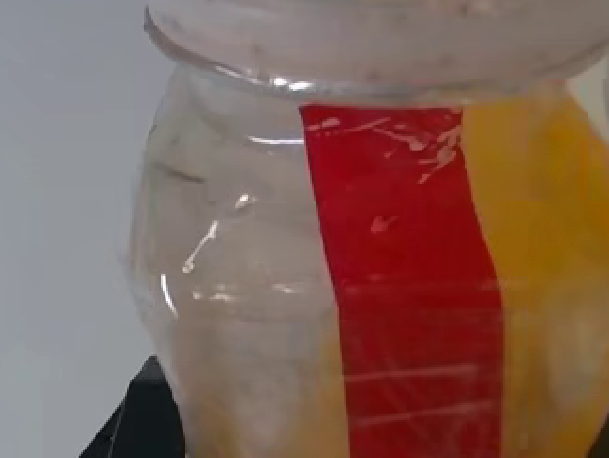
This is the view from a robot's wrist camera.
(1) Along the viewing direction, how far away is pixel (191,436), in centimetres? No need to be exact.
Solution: Approximately 6 centimetres
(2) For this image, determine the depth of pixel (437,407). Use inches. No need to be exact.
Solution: Approximately 2 inches
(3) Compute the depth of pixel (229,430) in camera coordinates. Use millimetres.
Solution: Approximately 62 millimetres
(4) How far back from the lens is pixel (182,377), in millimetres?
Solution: Approximately 63 millimetres
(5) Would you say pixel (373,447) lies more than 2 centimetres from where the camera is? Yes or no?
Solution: Yes
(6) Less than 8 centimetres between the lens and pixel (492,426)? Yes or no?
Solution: Yes
